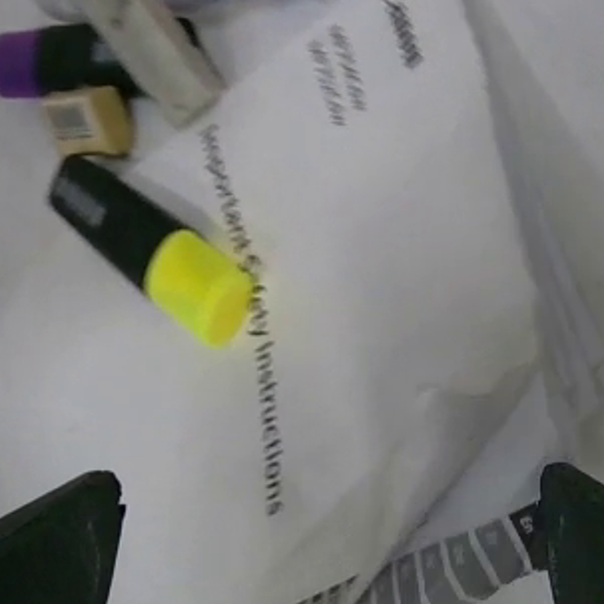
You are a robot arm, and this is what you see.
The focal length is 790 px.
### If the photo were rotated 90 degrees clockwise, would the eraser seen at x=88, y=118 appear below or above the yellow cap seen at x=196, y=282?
above

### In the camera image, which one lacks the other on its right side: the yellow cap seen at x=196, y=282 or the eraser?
the yellow cap

